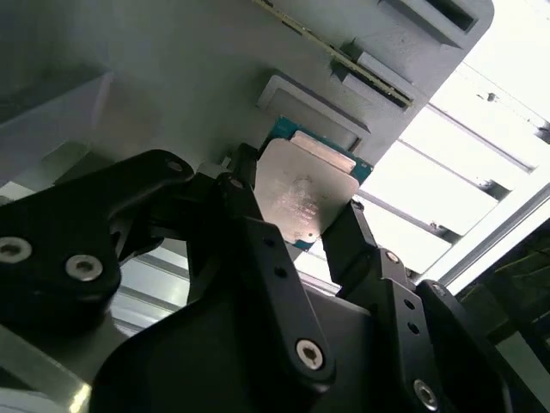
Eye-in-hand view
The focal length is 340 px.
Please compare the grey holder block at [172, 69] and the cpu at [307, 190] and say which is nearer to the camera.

The cpu

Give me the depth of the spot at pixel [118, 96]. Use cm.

17.1 cm

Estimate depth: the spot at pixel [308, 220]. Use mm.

149 mm

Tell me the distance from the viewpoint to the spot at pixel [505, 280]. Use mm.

1309 mm

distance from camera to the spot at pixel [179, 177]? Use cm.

10.1 cm

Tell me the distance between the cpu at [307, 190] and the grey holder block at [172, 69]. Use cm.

9.0 cm

